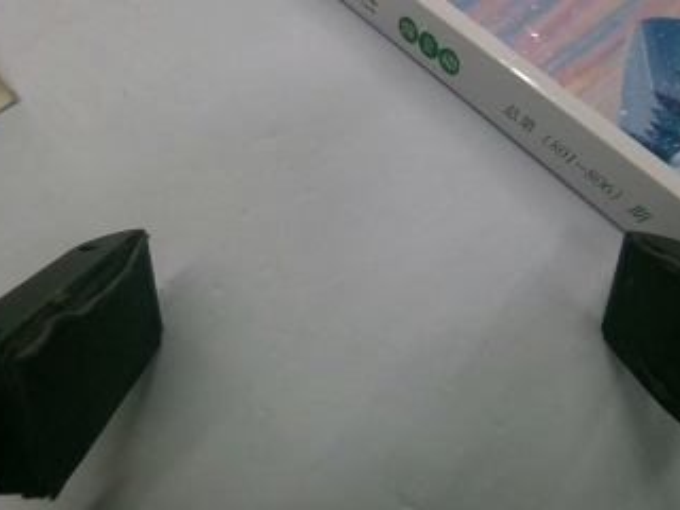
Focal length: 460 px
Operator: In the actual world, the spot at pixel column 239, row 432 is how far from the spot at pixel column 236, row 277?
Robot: Roughly 32 mm in a straight line.
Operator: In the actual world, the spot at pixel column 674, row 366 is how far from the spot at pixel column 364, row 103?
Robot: Roughly 89 mm in a straight line.
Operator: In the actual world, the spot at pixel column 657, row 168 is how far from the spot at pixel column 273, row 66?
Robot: Roughly 96 mm in a straight line.
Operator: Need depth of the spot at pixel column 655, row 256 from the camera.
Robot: I'd say 73 mm.
